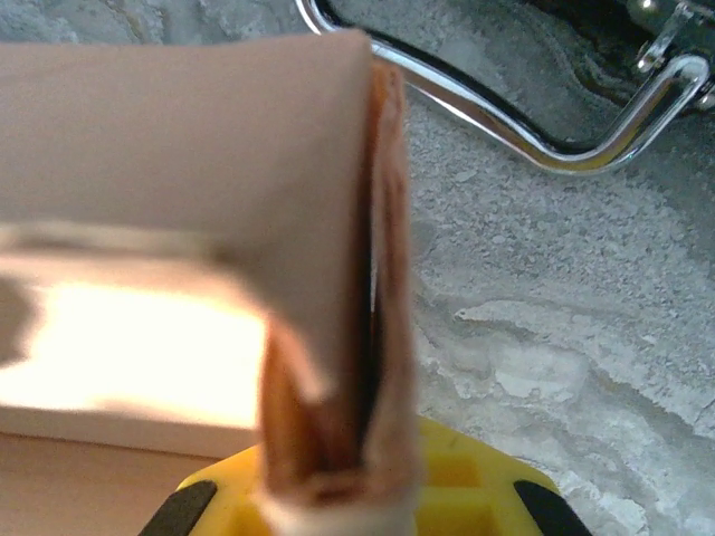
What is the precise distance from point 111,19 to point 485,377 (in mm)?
161

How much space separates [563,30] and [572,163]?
4.2cm

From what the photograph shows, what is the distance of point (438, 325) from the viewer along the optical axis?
124 mm

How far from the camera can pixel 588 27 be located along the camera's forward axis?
122mm

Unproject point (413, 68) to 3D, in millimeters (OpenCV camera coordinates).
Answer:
(15, -54, 118)

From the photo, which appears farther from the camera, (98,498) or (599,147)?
(98,498)

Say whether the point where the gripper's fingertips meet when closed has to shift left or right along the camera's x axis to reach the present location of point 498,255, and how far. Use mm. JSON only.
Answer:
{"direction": "right", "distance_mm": 38}

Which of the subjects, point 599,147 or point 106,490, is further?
point 106,490

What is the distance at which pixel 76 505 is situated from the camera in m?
0.131

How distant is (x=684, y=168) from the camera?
0.388 feet

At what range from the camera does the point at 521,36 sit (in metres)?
0.124

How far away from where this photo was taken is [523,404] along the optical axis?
12.1cm

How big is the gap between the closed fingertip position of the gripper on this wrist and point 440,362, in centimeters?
3.9

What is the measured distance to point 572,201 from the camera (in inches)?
4.77

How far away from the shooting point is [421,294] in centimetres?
12.5

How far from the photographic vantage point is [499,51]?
0.125m

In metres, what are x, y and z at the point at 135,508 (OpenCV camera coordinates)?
(-0.066, 0.072, 0.128)

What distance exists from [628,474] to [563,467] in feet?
0.055

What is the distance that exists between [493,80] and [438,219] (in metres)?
0.043

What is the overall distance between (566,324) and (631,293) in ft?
0.063

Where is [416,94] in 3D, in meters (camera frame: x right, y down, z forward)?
(0.017, -0.051, 0.127)

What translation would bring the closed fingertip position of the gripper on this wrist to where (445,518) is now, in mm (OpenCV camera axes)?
(11, -1, -34)

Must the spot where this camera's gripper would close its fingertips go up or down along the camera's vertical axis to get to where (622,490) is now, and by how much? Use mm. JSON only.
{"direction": "down", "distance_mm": 25}

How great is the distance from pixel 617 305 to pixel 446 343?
48mm
